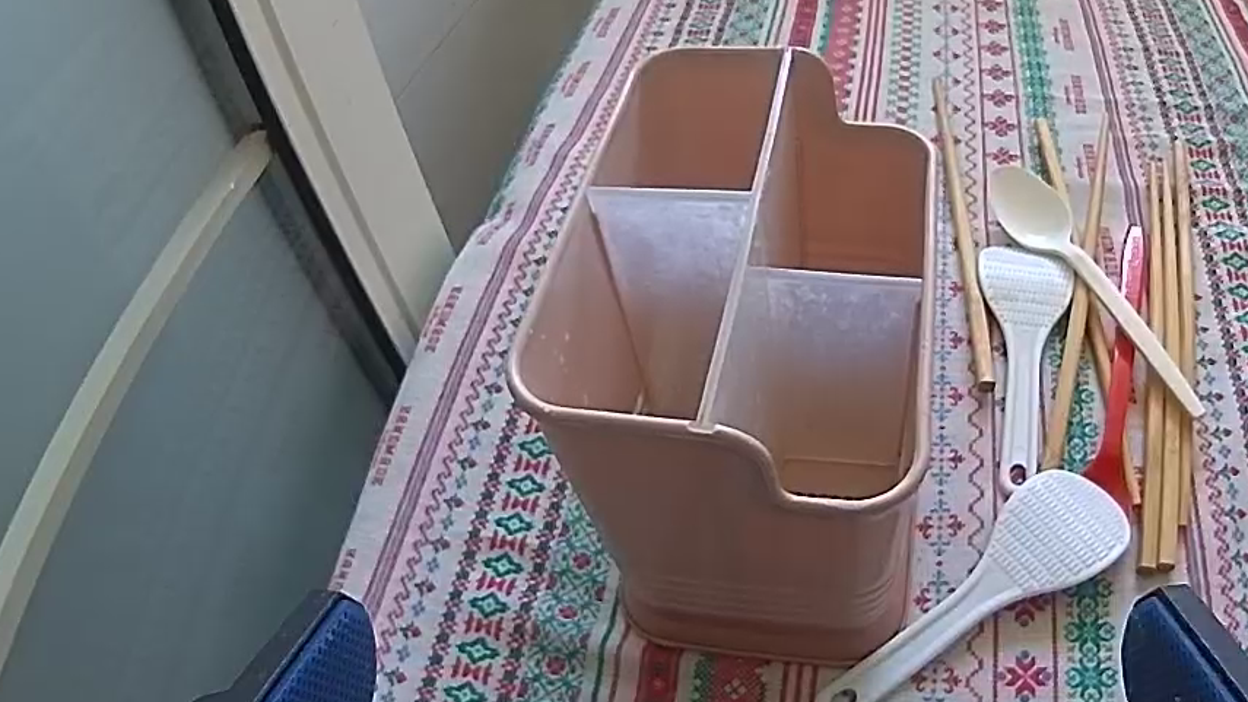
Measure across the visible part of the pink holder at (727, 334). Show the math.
True size: about 20.0 cm
Edges: (713, 648), (728, 49)
Apparent size = sqrt((728 - 713)^2 + (648 - 49)^2) = 599 px
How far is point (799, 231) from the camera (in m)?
0.319
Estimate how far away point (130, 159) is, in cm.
25.3
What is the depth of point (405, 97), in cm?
60.4
